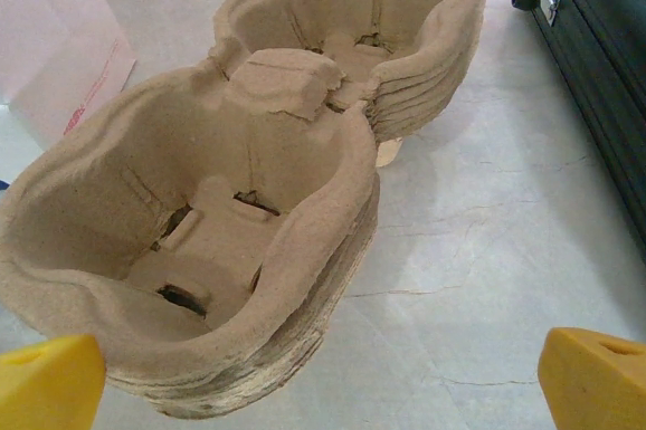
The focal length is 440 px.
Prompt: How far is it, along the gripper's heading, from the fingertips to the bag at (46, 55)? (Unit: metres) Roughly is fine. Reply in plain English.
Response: Along the tool axis, the bag at (46, 55) sits beyond the tool tip by 0.15 m.

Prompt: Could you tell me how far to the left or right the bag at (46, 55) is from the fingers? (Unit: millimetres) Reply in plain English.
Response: The left/right gap between the gripper fingers and the bag at (46, 55) measures 132 mm left.

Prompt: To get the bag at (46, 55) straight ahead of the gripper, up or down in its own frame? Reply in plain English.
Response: To aim directly at the bag at (46, 55), the end effector must shift, in its own frame, up.

